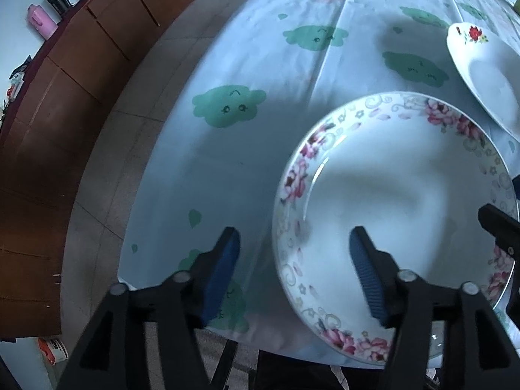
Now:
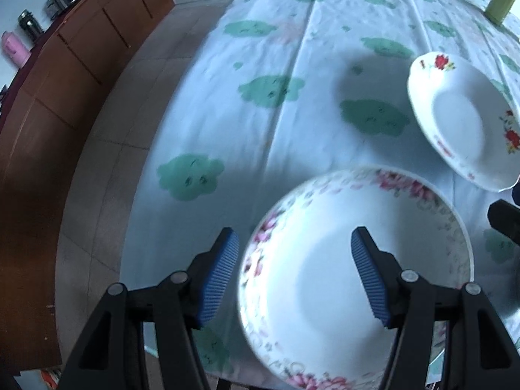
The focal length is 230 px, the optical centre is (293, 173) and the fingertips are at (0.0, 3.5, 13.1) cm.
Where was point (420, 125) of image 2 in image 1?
[461, 76]
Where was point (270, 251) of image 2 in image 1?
[315, 170]
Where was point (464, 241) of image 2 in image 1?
[510, 186]
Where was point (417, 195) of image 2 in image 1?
[463, 133]
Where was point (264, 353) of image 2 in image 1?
[297, 295]
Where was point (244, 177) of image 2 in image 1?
[287, 106]
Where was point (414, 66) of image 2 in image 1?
[451, 30]
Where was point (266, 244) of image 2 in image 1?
[311, 161]
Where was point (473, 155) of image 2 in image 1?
[508, 118]
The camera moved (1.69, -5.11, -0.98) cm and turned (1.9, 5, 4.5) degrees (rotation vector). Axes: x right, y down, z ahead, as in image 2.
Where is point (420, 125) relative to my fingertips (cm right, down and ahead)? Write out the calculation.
In image 1: (461, 76)
Lens distortion: too large to triangulate
Depth by eye: about 20.9 cm
Right of the camera: about 13.1 cm
Down from the camera: about -5.0 cm
Offset = (right, down, depth) - fingertips = (13.1, -5.0, 20.9) - (0.0, 3.5, 13.1) = (13.1, -8.5, 7.8) cm
Is that point where the fingertips would close? no
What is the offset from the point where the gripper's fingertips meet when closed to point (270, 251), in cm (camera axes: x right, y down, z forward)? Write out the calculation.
In image 1: (315, 170)
Lens distortion: small
With the camera's turn undone = (315, 170) rotated by (-1.9, -5, -4.5) degrees = (295, 177)
Disparity in y = 177 - 251 = -74 px
Pixels from centre = 177 - 173 = 4 px
Depth = (focal length * move down - pixels from centre * move ahead) / disparity = (230 * (-5.11) - 4 * (-0.98)) / (-74) = (-1175.3 - (-3.92)) / (-74) = -1171.38 / (-74) = 15.8 cm
Right of the camera: about -1.7 cm
Down from the camera: about 5.6 cm
Offset = (right, down, depth) - fingertips = (-1.7, 5.6, 15.8) - (0.0, 3.5, 13.1) = (-1.7, 2.1, 2.7) cm
Is that point where the fingertips would close? no
